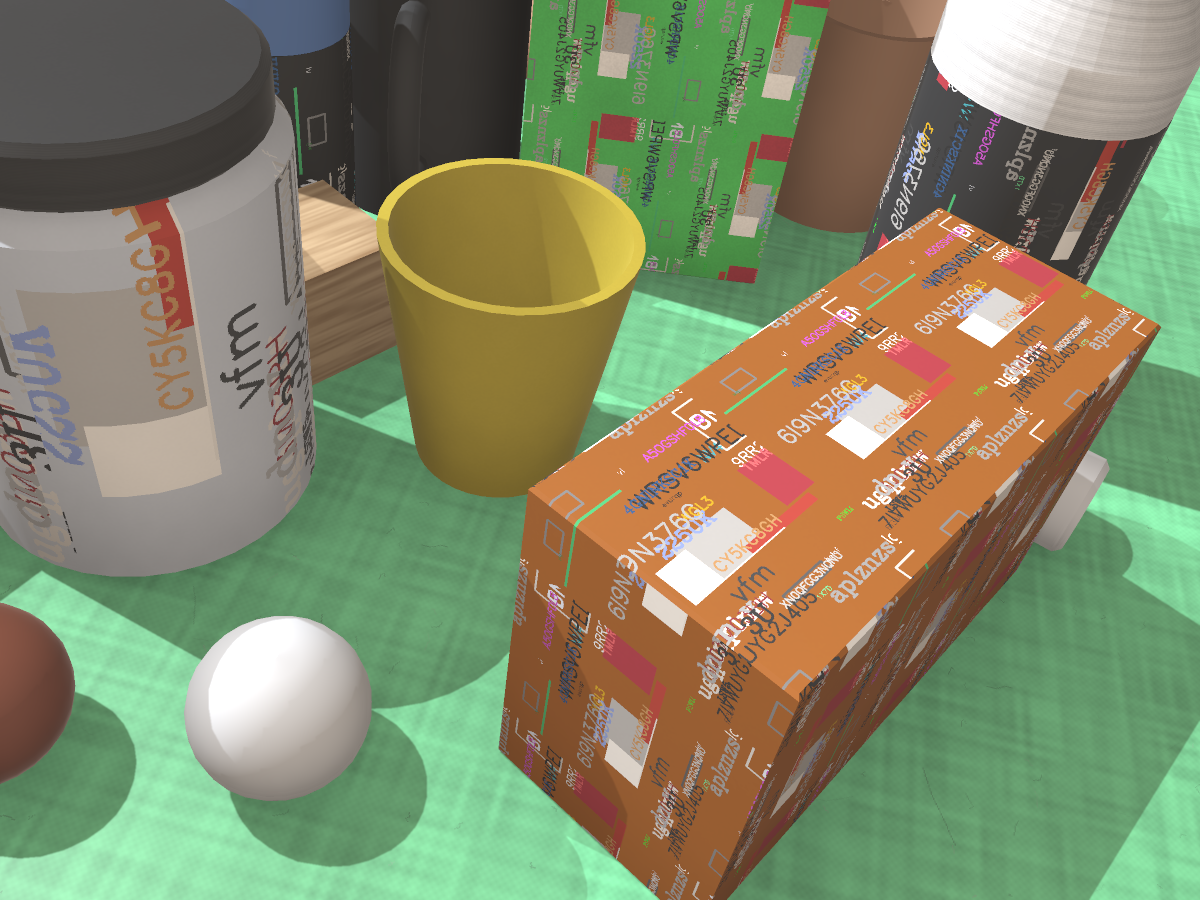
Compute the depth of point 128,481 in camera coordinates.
10.6 inches

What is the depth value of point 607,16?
13.9 inches

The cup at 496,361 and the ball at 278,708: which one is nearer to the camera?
the ball

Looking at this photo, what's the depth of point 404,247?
12.2 inches

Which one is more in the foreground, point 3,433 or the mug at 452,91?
point 3,433

